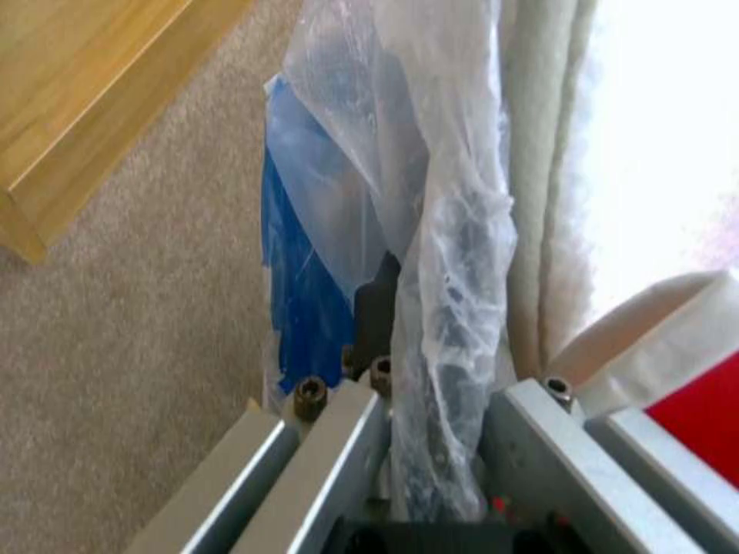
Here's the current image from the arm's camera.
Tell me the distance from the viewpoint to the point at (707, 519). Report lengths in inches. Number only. 2.5
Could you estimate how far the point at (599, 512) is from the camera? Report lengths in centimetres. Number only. 6.5
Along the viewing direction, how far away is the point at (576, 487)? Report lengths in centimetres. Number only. 7.0
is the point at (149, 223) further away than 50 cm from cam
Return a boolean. False
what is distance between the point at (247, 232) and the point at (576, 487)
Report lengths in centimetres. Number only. 41.8
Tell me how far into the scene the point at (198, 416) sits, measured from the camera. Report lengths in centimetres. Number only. 37.6
